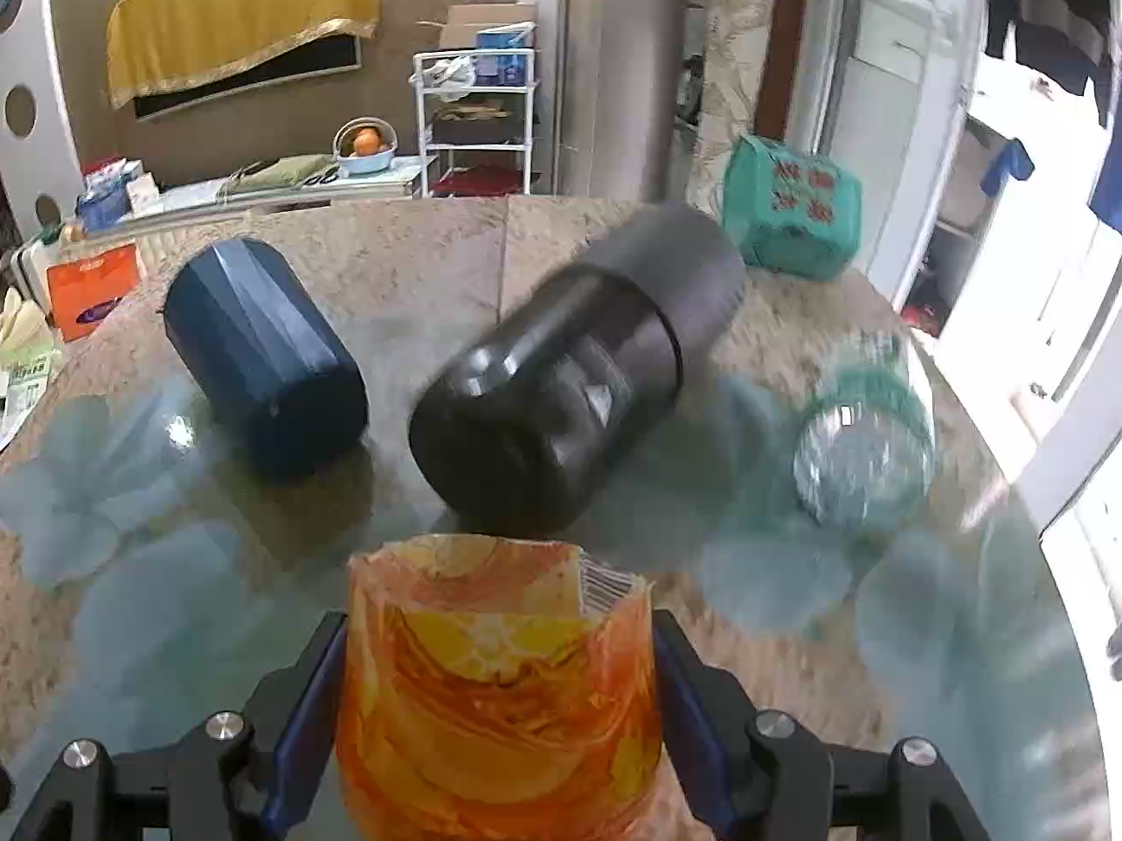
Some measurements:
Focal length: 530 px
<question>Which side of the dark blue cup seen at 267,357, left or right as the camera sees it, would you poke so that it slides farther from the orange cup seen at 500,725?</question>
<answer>right</answer>
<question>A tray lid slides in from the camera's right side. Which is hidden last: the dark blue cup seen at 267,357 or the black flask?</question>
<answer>the dark blue cup</answer>
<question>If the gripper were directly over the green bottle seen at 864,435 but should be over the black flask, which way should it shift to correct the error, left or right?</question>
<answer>left</answer>
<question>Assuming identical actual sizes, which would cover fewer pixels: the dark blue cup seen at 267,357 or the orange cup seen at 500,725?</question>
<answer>the dark blue cup</answer>
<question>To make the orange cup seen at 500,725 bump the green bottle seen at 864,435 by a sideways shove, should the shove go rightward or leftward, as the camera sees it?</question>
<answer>rightward</answer>
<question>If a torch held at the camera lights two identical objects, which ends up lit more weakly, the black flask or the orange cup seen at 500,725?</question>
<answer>the black flask</answer>
